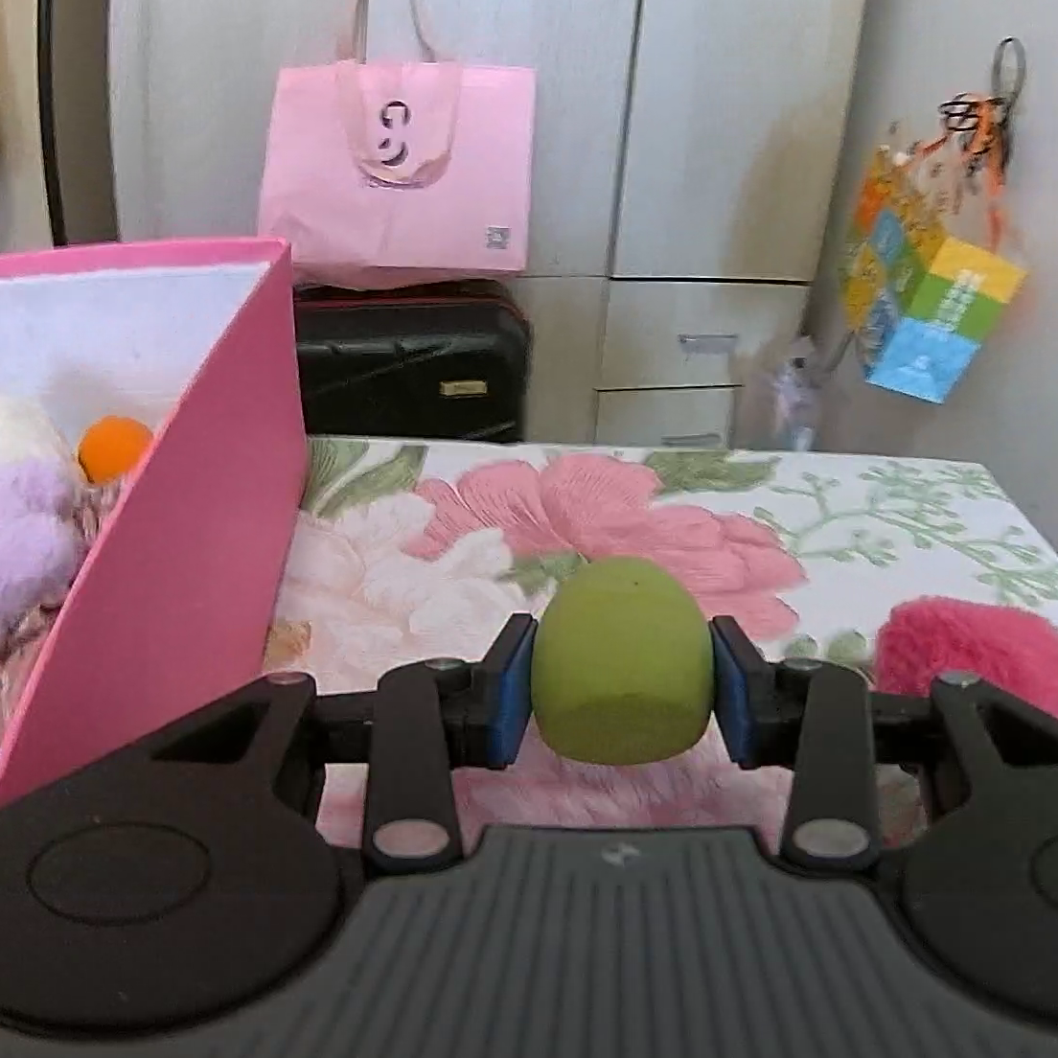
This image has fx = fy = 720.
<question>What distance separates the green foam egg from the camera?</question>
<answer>approx. 11.9 centimetres</answer>
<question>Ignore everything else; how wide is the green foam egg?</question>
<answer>approx. 3.2 centimetres</answer>
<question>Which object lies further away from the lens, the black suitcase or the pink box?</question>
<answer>the black suitcase</answer>
